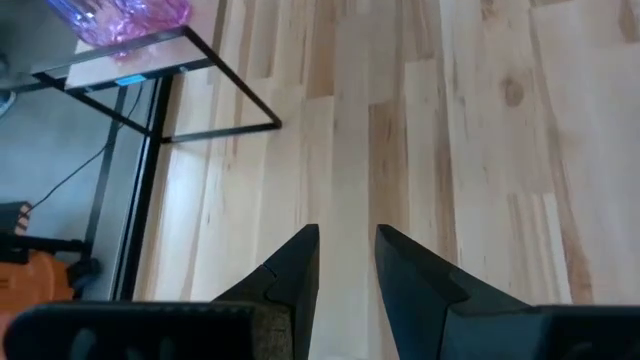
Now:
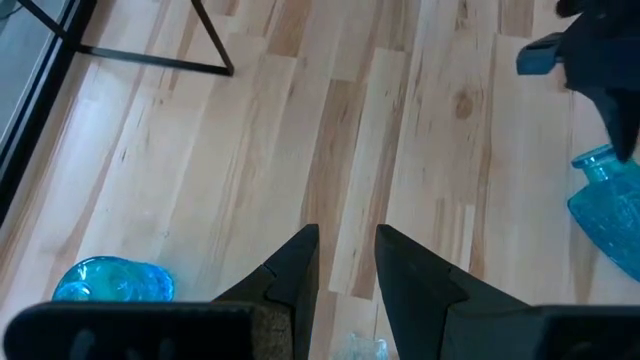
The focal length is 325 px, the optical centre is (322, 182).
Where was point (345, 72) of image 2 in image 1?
[381, 94]
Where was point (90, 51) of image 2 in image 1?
[170, 140]
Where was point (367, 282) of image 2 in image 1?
hidden
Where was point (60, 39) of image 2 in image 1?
[148, 138]
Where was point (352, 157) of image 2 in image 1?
[406, 173]
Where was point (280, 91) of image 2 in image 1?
[325, 129]
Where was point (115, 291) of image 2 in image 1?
hidden
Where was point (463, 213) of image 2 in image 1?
[542, 203]
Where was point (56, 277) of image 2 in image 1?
hidden
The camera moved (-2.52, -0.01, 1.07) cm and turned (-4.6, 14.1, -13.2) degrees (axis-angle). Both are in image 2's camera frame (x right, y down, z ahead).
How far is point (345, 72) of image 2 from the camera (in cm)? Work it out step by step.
Same point in image 1: (381, 94)
Lens distortion: small
With the camera's turn undone = (381, 94) rotated by (4.6, -14.1, 13.2) degrees = (323, 74)
Shift in x = 323 − 345 = -22 px
Pixels from centre = 323 − 322 = 1 px
Depth = (focal length × move right − pixels from centre × move ahead) ÷ shift = (325 × (-2.52) − 1 × 1.07) ÷ (-22) = (-819 − 1.07) ÷ (-22) = -820.07 ÷ (-22) = 37.3 cm
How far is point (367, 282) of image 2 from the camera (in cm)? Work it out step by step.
Same point in image 1: hidden, so can't triangulate
Estimated depth ≈ 32.0 cm
